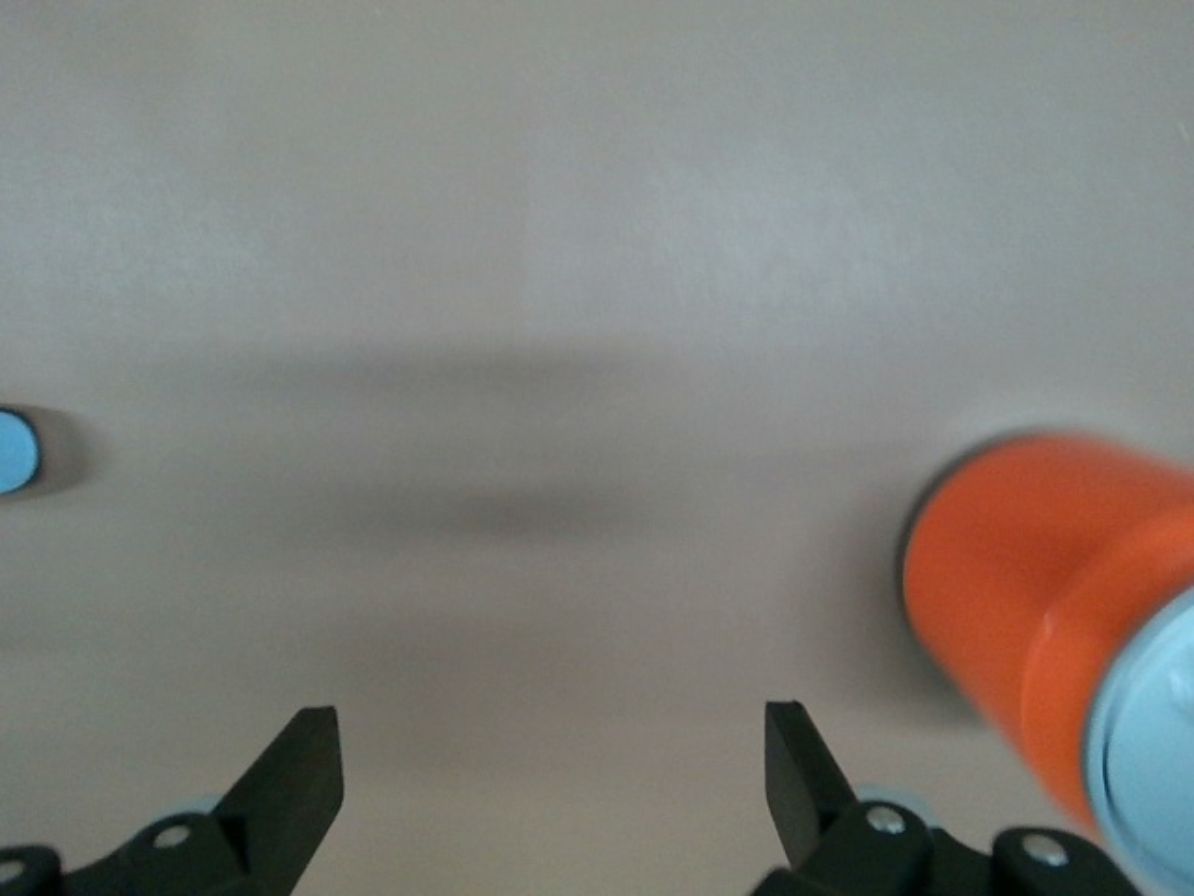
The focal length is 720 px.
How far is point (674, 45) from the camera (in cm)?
42.8
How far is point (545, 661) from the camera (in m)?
0.52
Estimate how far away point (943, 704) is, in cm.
50.3
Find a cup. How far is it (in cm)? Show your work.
Pixel: (13, 450)
Edges: (21, 413), (21, 489)
Apparent size = 489 - 413 = 76 px
Actual size ≈ 5.4 cm
Distance from the camera = focal length * actual size / apparent size = 720 * 5.4 / 76 = 51.2 cm
